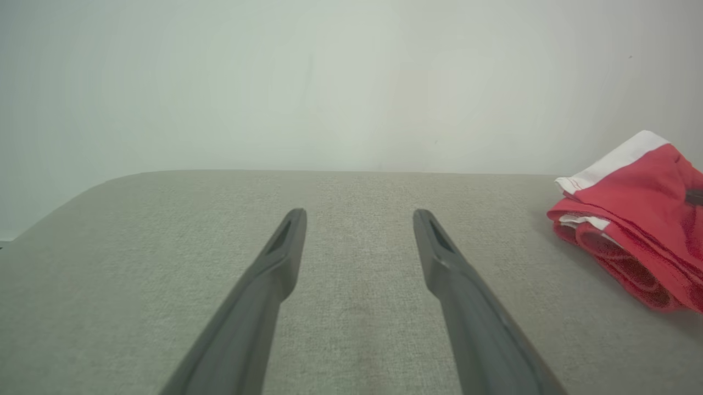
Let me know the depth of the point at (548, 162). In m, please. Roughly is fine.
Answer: 0.63
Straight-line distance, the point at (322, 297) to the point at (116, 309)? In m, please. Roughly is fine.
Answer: 0.15
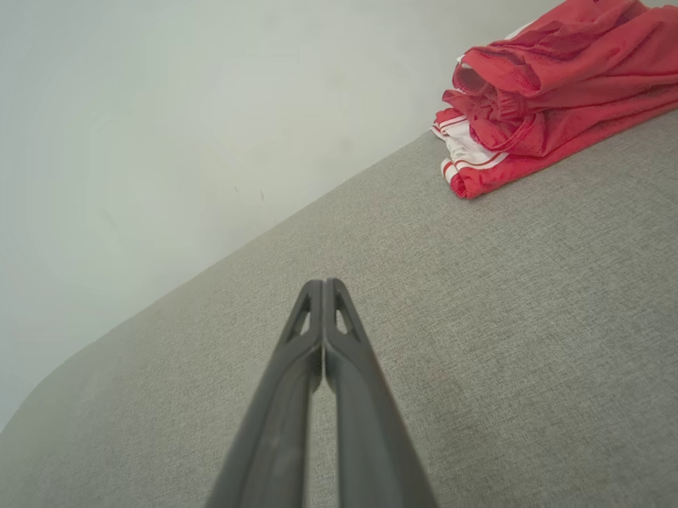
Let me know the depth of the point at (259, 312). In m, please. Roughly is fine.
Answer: 0.32
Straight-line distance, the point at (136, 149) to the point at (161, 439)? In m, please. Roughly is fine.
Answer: 0.52
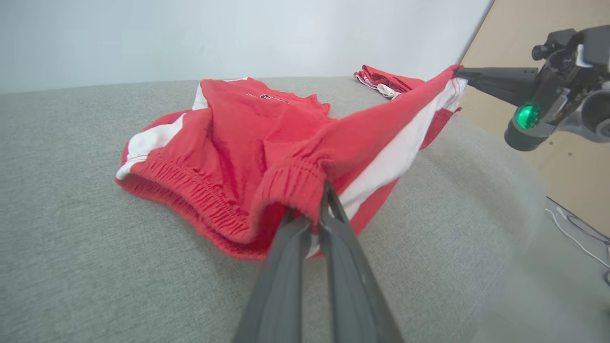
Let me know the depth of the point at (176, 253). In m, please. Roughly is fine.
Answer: 0.16
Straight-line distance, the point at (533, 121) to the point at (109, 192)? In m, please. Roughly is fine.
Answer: 0.43
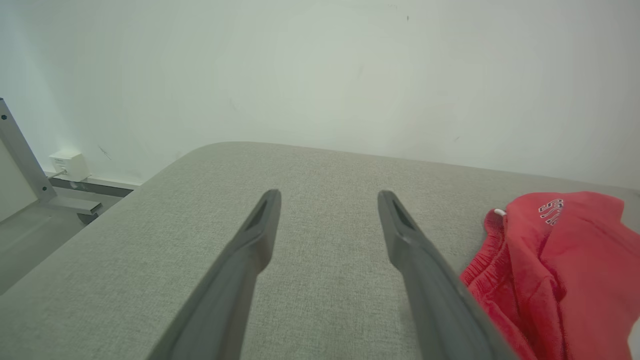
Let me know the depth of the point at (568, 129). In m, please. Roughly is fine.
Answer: 0.57
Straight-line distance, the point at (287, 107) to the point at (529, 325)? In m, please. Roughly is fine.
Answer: 0.60
